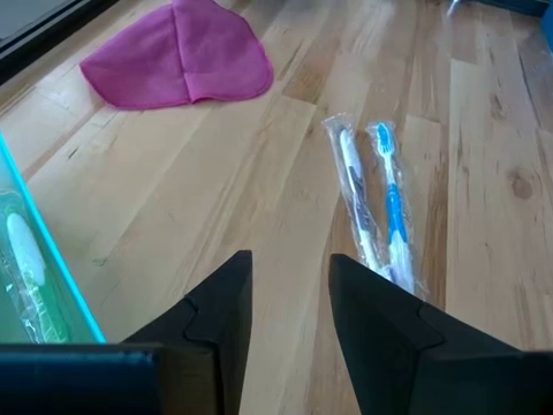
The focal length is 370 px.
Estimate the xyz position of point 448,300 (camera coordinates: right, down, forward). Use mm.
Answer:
(117, 63, 258)

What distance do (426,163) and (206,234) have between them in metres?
0.210

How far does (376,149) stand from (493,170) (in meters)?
0.112

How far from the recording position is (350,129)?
356 millimetres

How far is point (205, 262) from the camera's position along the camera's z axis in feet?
0.813

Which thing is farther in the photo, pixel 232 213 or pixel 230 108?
pixel 230 108

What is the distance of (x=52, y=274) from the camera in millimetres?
220

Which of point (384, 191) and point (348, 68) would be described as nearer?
point (384, 191)

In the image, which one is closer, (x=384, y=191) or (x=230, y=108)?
(x=384, y=191)

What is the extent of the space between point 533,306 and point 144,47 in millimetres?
398

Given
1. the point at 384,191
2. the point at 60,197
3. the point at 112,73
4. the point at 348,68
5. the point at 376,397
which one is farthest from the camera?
the point at 348,68

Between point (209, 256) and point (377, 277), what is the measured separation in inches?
6.96

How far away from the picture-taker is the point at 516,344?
0.804 ft

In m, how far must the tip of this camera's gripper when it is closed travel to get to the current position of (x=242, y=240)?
0.156

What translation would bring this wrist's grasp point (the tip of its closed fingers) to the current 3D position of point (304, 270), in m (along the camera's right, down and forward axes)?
(0.014, 0.023, 0.146)

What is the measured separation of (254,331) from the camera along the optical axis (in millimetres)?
224

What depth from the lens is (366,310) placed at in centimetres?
7.9

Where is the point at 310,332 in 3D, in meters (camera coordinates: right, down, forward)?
(0.021, 0.077, 0.229)

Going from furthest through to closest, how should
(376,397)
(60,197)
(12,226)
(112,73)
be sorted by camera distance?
(112,73) → (60,197) → (12,226) → (376,397)

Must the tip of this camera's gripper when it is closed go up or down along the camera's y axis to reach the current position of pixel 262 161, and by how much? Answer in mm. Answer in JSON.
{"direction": "up", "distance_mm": 58}

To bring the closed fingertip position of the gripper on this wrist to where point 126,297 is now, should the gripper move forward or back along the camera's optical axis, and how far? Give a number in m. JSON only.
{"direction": "forward", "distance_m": 0.115}

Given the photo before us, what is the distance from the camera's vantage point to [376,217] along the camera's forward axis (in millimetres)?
294

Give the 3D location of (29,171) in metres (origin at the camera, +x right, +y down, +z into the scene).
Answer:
(-0.187, -0.028, 0.272)

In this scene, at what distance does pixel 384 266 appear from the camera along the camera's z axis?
0.864 feet

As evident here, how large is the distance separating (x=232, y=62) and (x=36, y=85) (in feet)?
0.622

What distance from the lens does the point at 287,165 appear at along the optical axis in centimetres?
31.5

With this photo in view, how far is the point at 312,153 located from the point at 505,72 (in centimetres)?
31.0
